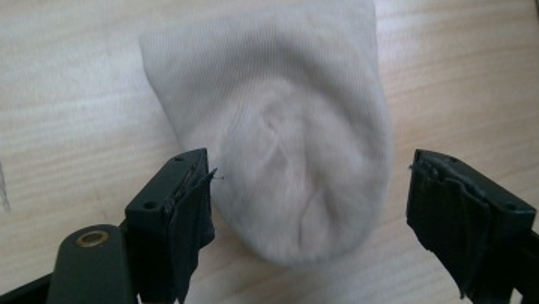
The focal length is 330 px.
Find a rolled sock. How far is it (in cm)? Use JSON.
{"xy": [290, 137], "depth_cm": 12.5}
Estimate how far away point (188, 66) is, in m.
0.116
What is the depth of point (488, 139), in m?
0.152
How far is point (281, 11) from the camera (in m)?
0.132
